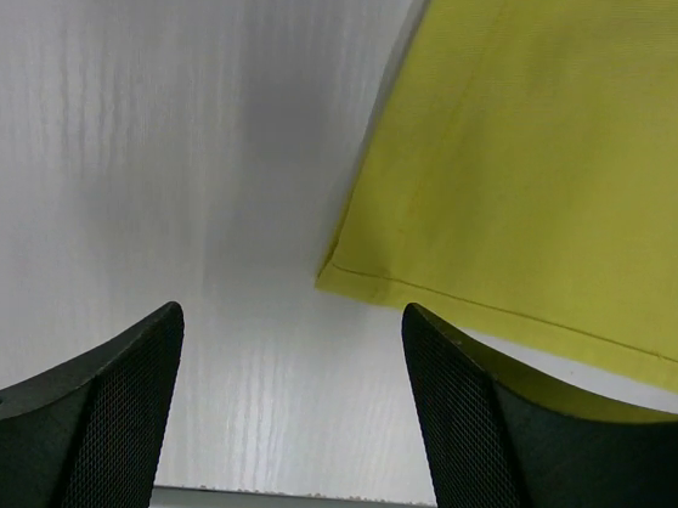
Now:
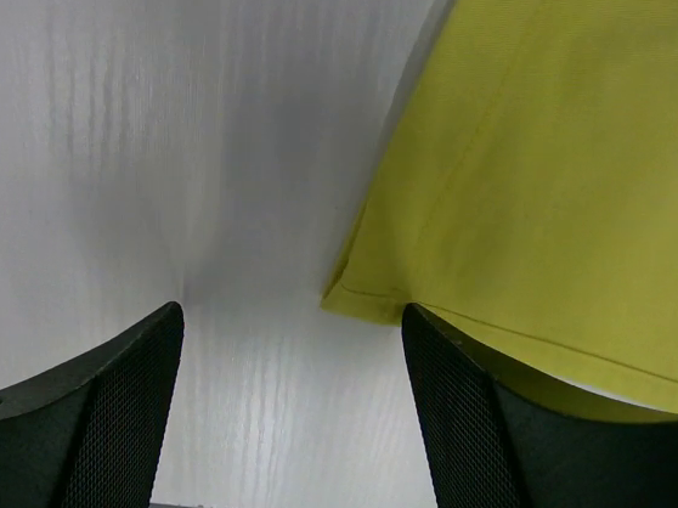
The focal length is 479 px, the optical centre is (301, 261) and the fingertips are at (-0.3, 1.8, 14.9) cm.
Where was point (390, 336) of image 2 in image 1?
[382, 314]
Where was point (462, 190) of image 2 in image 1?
[441, 176]
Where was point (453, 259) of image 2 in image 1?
[436, 240]
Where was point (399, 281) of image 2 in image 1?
[387, 262]
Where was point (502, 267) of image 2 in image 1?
[480, 247]
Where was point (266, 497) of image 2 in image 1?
[266, 476]
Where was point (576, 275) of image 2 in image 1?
[546, 253]
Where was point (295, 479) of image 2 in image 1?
[294, 457]
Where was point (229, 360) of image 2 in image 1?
[229, 341]
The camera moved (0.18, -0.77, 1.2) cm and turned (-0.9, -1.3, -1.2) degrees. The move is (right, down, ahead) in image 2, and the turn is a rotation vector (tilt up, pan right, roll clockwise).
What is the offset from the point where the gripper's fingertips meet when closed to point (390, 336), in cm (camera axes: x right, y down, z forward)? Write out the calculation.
In image 1: (382, 314)
Lens distortion: small
With the camera's turn undone = (382, 314) rotated by (0.9, 1.3, 1.2) degrees = (392, 308)
Disparity in y = 308 - 336 = -28 px
Pixels from centre = 308 - 261 = 47 px
Depth = (focal length * move down - pixels from centre * move ahead) / disparity = (479 * (-0.77) - 47 * 1.2) / (-28) = (-368.83 - 56.4) / (-28) = -425.23 / (-28) = 15.2 cm
Right of the camera = (x - centre x) * depth / focal length = (390 - 301) * 15.2 / 479 = 2.8 cm
Down from the camera = (y - centre y) * depth / focal length = (336 - 261) * 15.2 / 479 = 2.4 cm
From the fingertips = (right, down, depth) - fingertips = (2.8, 2.4, 15.2) - (-0.3, 1.8, 14.9) = (3.1, 0.6, 0.3) cm
Between the fingers? maybe
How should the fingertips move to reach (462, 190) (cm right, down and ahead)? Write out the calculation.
In image 1: (441, 176)
Lens distortion: small
With the camera's turn undone = (441, 176) rotated by (0.9, 1.3, 1.2) degrees = (455, 171)
Disparity in y = 171 - 190 = -19 px
Pixels from centre = 171 - 261 = -90 px
Depth = (focal length * move down - pixels from centre * move ahead) / disparity = (479 * (-0.77) - (-90) * 1.2) / (-19) = (-368.83 - (-108)) / (-19) = -260.83 / (-19) = 13.7 cm
Right of the camera = (x - centre x) * depth / focal length = (462 - 301) * 13.7 / 479 = 4.6 cm
Down from the camera = (y - centre y) * depth / focal length = (190 - 261) * 13.7 / 479 = -2.0 cm
From the fingertips = (right, down, depth) - fingertips = (4.6, -2.0, 13.7) - (-0.3, 1.8, 14.9) = (4.9, -3.8, -1.2) cm
Between the fingers? no
